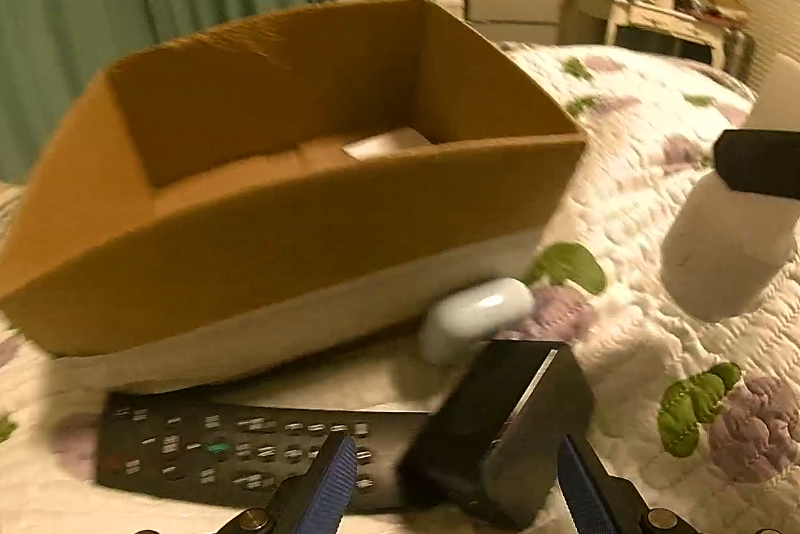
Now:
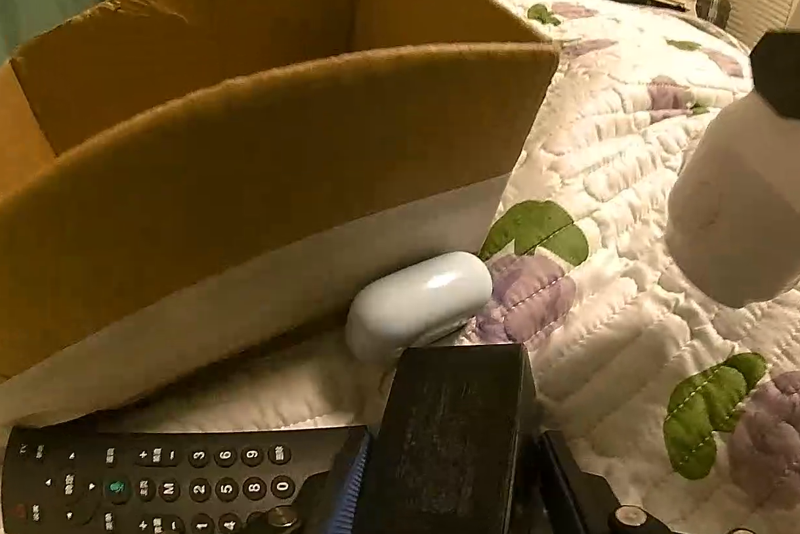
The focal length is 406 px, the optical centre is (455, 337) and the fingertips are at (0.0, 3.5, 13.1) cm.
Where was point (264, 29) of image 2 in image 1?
[340, 75]
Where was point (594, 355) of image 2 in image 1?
[606, 364]
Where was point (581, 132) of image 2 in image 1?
[605, 186]
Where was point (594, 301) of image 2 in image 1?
[608, 323]
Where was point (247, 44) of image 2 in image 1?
[326, 88]
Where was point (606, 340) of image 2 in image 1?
[616, 353]
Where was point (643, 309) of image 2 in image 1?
[646, 329]
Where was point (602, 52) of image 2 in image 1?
[626, 112]
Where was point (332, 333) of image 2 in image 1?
[405, 339]
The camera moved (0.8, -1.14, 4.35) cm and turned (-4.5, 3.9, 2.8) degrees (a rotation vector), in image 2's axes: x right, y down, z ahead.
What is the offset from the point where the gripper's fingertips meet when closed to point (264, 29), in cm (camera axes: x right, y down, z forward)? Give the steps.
Match in image 1: (340, 75)
Lens distortion: too large to triangulate
Depth ≈ 16.5 cm
Right of the camera ≈ -11.1 cm
Down from the camera ≈ -17.9 cm
From the fingertips = (right, down, depth) - fingertips = (-11.1, -17.9, 16.5) - (0.0, 3.5, 13.1) = (-11.1, -21.4, 3.4) cm
Is that point where the fingertips would close? no
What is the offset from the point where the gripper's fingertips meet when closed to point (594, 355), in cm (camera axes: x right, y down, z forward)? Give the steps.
Match in image 1: (606, 364)
Lens distortion: small
With the camera's turn undone = (606, 364) rotated by (4.5, -3.9, -2.8) degrees = (575, 325)
Shift in y = 325 - 355 = -30 px
Pixels from centre = 325 - 337 = -12 px
Depth = (focal length * move down - pixels from centre * move ahead) / shift = (406 * (-1.14) - (-12) * 4.35) / (-30) = (-462.84 - (-52.2)) / (-30) = -410.64 / (-30) = 13.7 cm
Right of the camera ≈ 4.9 cm
Down from the camera ≈ 0.6 cm
From the fingertips = (right, down, depth) - fingertips = (4.9, 0.6, 13.7) - (0.0, 3.5, 13.1) = (4.9, -2.9, 0.6) cm
Is that point where the fingertips would close? no
